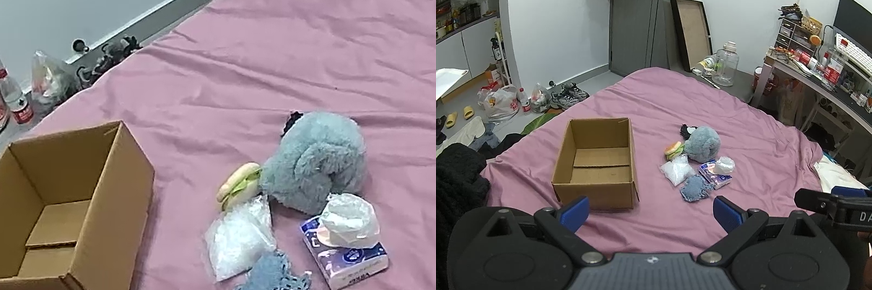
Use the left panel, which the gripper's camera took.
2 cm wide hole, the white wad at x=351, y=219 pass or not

no

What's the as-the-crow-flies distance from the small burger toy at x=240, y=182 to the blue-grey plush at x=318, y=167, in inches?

3.0 in

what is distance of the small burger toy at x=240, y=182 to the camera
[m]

0.489 m

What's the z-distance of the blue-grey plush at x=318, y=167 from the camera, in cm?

45.5 cm

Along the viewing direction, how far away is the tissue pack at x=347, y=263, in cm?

41.5 cm

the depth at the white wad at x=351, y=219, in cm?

39.7 cm

